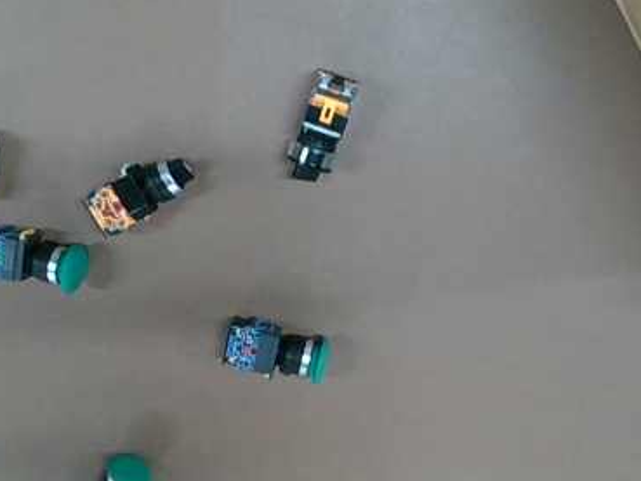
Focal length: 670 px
Depth estimate for the spot at pixel (447,157), please.
A) 32.5 inches
B) 19.8 inches
C) 12.1 inches
Answer: B)
Find the depth of the spot at pixel (30,66).
A) 38.3 inches
B) 19.3 inches
Answer: B)
What's the depth of the spot at pixel (198,464) in this frame?
A) 10.7 inches
B) 22.0 inches
Answer: B)
